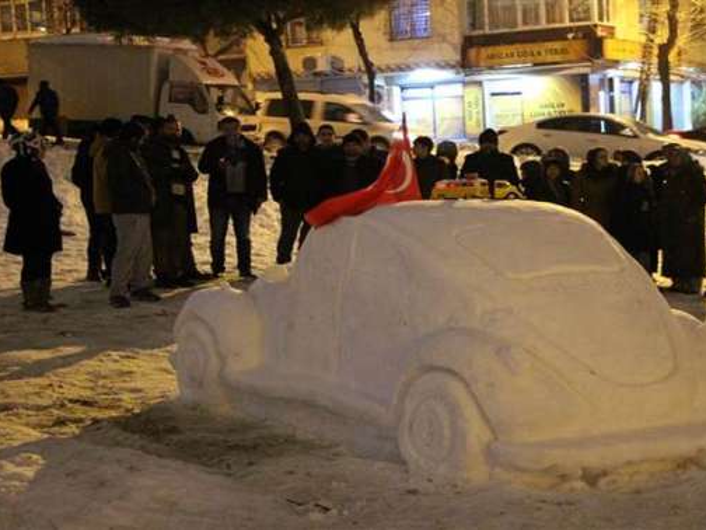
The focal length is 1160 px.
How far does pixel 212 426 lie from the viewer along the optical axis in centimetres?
656

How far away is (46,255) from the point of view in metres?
10.5

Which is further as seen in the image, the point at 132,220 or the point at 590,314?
the point at 132,220

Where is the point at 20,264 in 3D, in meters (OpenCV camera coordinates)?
(-3.93, -0.01, 13.87)

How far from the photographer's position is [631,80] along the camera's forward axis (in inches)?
1546

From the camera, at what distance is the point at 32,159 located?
1054 cm

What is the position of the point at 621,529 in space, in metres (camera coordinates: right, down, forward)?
(1.08, 1.06, 4.64)

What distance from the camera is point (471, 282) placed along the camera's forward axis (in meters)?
5.26

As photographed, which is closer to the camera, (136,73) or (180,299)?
(180,299)

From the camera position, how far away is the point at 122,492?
17.2 ft

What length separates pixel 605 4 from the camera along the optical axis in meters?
36.7

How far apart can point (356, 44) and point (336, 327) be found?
110 feet

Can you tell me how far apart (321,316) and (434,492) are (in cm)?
132

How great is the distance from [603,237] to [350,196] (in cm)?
140

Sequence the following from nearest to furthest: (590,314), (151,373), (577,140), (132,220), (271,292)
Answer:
(590,314), (271,292), (151,373), (132,220), (577,140)

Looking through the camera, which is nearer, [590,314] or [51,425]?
[590,314]

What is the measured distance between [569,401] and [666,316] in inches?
32.5

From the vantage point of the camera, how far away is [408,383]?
5.29 m

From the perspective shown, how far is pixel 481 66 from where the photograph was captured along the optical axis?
124 ft

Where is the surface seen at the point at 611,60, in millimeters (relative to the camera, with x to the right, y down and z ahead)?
(8093, -6386, 36050)

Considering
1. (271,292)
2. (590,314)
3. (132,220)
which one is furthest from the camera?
(132,220)

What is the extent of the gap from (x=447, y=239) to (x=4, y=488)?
2.34 m

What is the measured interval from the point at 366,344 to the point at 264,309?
3.43 feet
